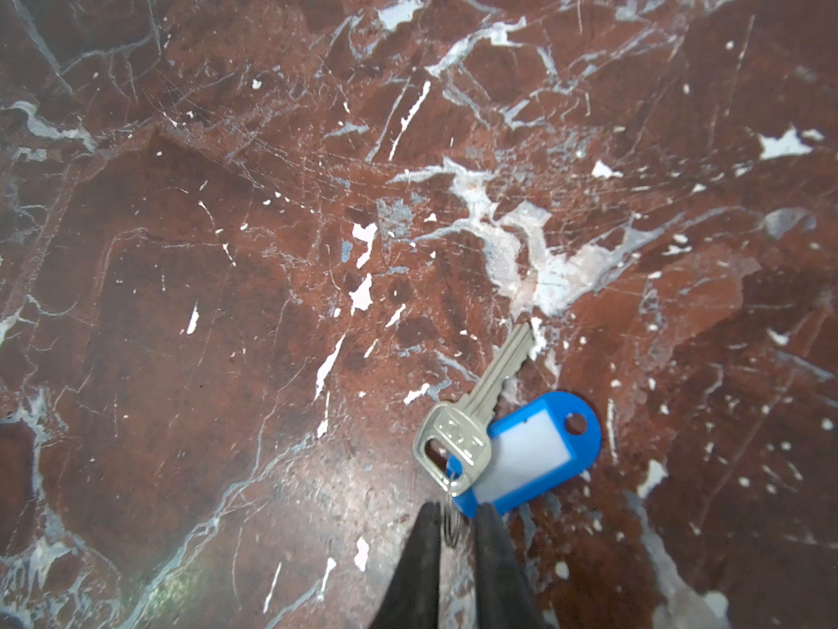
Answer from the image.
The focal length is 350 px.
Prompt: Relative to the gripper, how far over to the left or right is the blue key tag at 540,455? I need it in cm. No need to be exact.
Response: 3 cm to the right.

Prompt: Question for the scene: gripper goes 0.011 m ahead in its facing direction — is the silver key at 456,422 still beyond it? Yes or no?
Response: Yes.

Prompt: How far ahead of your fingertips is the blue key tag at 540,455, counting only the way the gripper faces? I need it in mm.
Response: 13 mm.

